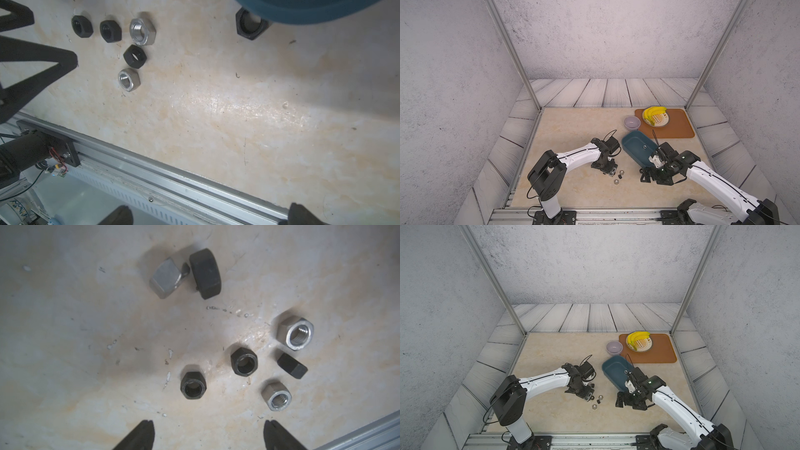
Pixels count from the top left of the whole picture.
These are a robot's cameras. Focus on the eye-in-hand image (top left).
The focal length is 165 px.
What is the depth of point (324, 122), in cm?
14.5
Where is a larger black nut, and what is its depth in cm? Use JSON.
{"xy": [242, 33], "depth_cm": 13.1}
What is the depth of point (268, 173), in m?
0.19
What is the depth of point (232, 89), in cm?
16.7
